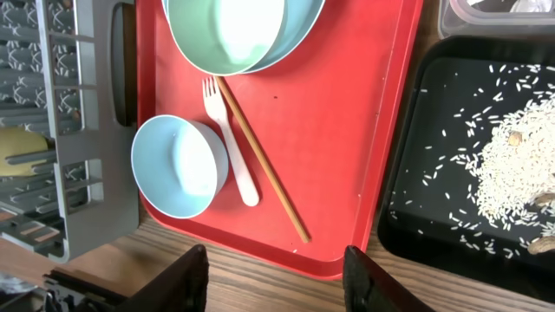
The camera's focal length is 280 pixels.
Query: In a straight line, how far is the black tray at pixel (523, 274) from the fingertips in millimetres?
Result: Roughly 274 mm.
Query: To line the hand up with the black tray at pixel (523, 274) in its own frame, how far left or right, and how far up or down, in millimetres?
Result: 217 mm to the right / 125 mm down.
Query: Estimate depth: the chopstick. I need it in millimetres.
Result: Roughly 313 mm.
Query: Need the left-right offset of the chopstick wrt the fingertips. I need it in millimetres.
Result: 46 mm to the left.
